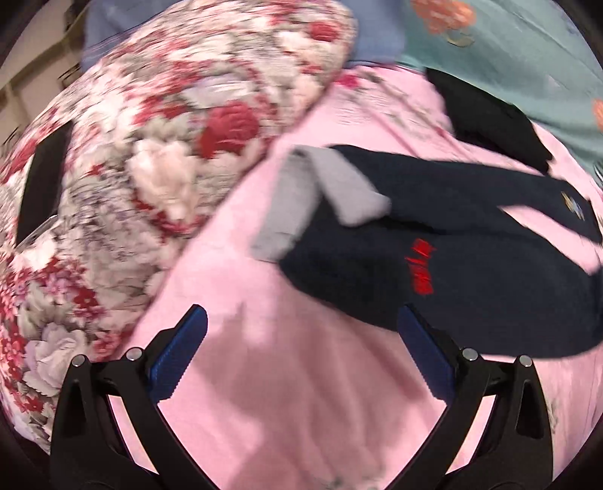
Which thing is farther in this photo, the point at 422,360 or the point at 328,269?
the point at 328,269

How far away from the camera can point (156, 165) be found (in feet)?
0.478

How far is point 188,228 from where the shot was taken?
18.9 centimetres

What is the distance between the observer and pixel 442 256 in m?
0.178

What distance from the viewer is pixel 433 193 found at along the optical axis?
0.191 meters

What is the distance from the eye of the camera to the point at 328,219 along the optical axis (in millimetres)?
186

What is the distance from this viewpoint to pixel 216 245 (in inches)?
7.95

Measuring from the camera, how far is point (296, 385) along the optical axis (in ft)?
0.453

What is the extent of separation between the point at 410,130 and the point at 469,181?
5.31 inches

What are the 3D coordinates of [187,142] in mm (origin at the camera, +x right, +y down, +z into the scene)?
(-95, -82, 164)

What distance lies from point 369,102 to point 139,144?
340 millimetres

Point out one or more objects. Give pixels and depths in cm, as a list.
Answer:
- pink bedsheet (302,396): 13.3 cm
- grey waistband (302,196): 19.6 cm
- red logo (422,268): 17.1 cm
- floral quilt (151,170): 14.3 cm

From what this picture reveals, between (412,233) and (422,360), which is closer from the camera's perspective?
(422,360)

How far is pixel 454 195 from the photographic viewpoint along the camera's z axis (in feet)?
0.631

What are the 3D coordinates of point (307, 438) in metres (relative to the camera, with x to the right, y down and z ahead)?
(0.004, 0.131, 0.113)

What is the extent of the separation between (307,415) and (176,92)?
280mm

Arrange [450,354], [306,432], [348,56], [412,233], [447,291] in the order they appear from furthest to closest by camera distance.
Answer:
[348,56] → [412,233] → [447,291] → [306,432] → [450,354]

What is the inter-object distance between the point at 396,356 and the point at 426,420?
0.061 m
